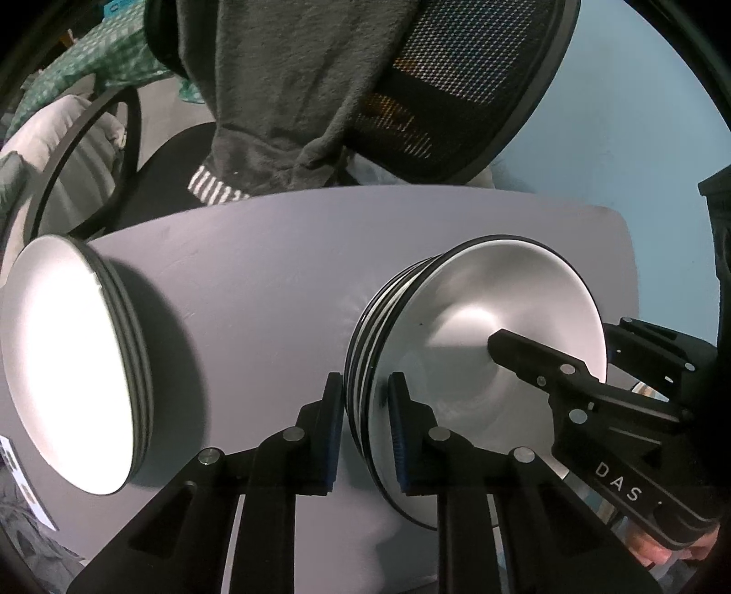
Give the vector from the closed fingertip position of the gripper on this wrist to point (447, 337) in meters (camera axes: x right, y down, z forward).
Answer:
(0.046, -0.018, 0.015)

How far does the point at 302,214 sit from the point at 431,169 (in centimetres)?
16.6

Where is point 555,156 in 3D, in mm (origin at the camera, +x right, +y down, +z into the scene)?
(309, -243, 317)

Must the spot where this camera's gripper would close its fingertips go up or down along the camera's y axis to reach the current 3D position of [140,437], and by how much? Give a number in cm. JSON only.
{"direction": "down", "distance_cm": 3.5}

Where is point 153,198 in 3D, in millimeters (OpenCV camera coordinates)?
(-326, -171, 319)

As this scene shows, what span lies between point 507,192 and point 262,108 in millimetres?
290

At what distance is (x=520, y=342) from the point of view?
0.369 feet

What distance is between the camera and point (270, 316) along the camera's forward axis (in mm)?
160

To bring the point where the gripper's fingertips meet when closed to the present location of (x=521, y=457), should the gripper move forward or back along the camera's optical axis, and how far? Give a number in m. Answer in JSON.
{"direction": "back", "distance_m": 0.072}

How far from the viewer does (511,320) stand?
0.13 m

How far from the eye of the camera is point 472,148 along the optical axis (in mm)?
191

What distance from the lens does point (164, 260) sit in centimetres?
14.4

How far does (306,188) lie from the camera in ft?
1.09

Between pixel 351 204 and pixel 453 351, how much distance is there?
4.24 inches

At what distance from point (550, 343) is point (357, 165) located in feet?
1.20

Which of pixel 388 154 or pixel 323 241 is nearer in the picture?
pixel 323 241

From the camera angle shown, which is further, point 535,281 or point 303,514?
point 303,514

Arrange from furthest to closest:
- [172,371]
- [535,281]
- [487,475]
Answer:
[172,371]
[535,281]
[487,475]

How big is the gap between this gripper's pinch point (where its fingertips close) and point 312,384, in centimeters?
4.9

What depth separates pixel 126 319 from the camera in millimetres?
103

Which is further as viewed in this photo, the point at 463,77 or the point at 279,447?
the point at 463,77

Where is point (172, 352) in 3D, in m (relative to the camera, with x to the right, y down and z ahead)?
(-0.121, 0.028, 0.147)

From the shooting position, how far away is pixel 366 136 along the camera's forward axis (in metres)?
0.29

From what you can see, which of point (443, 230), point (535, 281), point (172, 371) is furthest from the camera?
point (443, 230)

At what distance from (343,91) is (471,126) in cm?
13.5

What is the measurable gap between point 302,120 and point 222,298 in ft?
0.80

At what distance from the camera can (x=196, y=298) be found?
15.0 cm
